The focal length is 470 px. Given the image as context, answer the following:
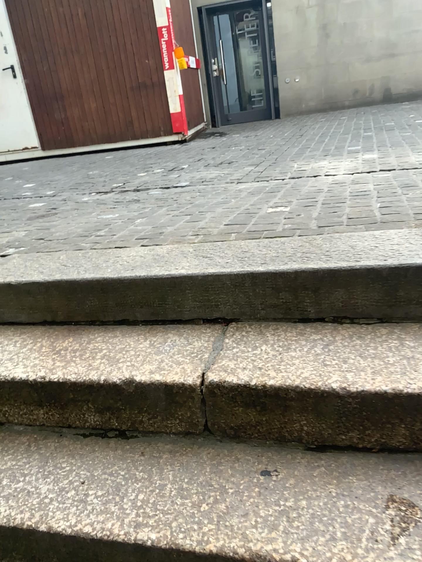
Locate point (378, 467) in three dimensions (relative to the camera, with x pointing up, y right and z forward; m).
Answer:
(-0.42, 0.37, 1.02)

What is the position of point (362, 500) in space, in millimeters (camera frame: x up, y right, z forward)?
(-455, 307, 945)

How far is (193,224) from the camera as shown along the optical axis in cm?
203

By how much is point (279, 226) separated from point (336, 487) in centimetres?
103

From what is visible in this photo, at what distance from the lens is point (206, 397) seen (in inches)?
44.9

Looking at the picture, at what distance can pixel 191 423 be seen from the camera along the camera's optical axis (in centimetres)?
118

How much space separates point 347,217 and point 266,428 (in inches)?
40.0

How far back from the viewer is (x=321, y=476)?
1.01 m

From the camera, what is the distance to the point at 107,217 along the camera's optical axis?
2.54 metres

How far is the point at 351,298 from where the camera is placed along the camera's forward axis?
4.17 feet

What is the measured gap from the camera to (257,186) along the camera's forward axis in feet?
9.71

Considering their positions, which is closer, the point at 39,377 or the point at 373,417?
the point at 373,417

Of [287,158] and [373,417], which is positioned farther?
[287,158]

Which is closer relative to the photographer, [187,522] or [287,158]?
[187,522]

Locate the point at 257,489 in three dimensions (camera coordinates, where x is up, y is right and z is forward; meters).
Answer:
(-0.46, 0.10, 1.01)

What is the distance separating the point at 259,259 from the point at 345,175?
1.76 metres

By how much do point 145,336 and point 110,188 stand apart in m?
2.58

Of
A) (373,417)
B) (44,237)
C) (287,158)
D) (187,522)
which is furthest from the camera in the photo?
(287,158)

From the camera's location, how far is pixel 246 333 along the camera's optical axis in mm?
1341

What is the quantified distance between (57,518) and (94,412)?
28 centimetres

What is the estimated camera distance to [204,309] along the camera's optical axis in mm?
1403

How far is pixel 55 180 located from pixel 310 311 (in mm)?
4032

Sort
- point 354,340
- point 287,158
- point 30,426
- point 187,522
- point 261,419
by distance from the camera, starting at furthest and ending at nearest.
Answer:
point 287,158
point 30,426
point 354,340
point 261,419
point 187,522
